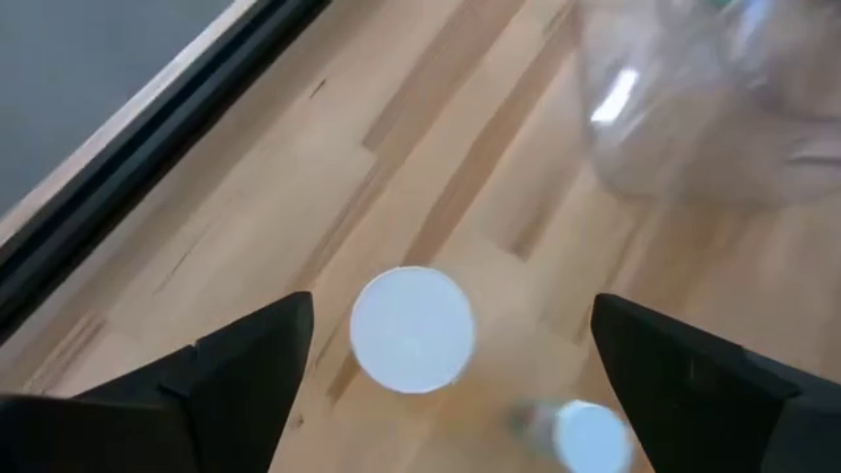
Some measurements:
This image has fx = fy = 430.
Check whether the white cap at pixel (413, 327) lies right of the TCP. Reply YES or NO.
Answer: NO
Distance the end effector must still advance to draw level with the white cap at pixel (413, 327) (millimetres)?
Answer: The white cap at pixel (413, 327) is 33 mm ahead.
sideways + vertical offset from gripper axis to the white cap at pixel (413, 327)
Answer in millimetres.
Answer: Aligning the claw with the white cap at pixel (413, 327) in the tool frame takes 14 mm left and 24 mm down.
